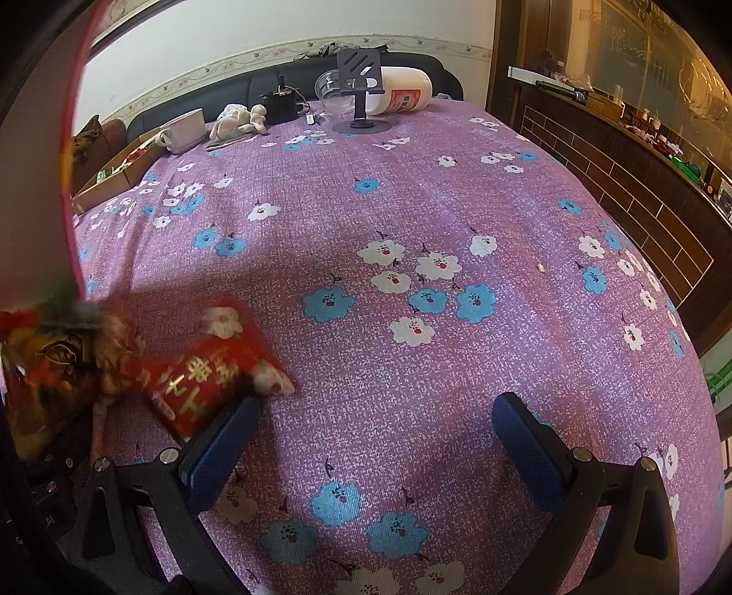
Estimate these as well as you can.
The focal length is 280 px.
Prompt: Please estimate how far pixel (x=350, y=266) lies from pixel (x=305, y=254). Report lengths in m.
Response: 0.031 m

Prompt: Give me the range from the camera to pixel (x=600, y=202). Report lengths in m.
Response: 0.599 m

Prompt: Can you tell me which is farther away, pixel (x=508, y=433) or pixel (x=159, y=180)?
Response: Pixel (x=159, y=180)

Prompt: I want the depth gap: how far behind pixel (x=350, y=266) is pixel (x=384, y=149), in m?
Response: 0.107 m

